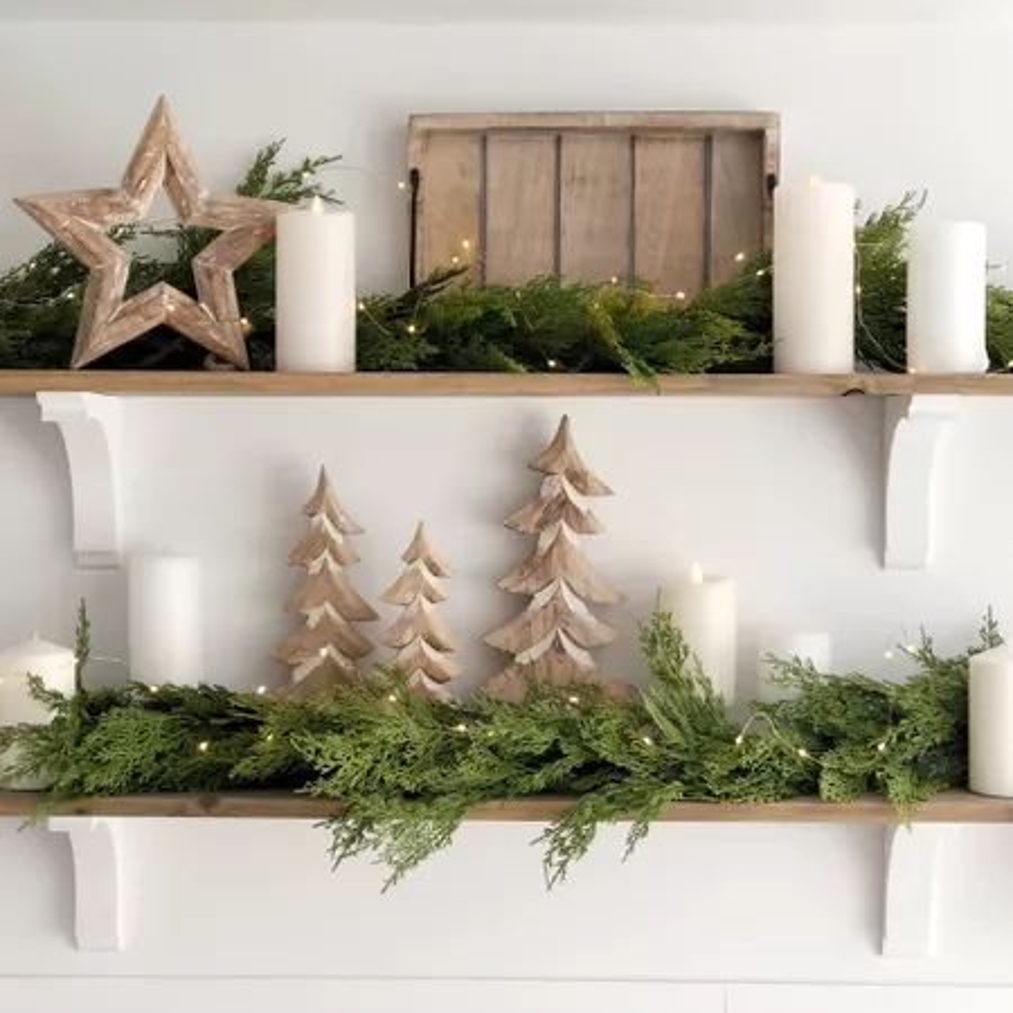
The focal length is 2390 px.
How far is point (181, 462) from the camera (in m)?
2.60
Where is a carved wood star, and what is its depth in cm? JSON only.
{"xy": [115, 262], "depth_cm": 242.6}
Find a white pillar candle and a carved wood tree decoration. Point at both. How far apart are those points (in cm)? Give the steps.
White pillar candle: pixel (813, 278), depth ≈ 239.7 cm
Carved wood tree decoration: pixel (554, 579), depth ≈ 252.6 cm
Difference in the image plane ≈ 40.1 cm
Depth difference = 252.6 - 239.7 = 12.9 cm
Distance = sqrt(difference in the image plane^2 + depth difference^2) = sqrt(40.1^2 + 12.9^2) = 42.1 cm
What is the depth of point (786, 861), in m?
2.58
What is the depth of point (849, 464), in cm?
257.5
